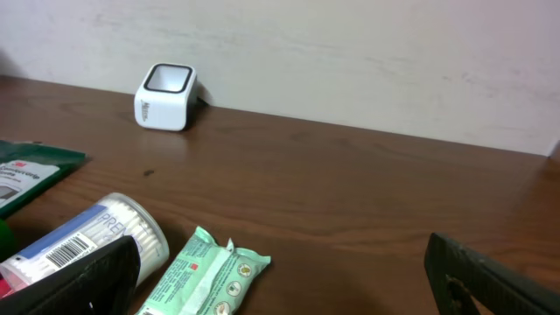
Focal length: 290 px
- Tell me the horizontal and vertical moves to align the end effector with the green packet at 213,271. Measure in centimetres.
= left 5.6 and down 11.9
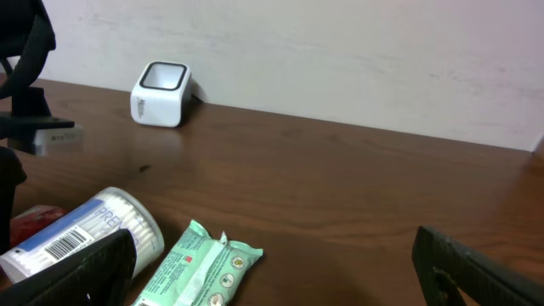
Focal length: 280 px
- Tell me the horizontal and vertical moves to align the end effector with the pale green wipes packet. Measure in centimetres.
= left 5.6 and down 11.6
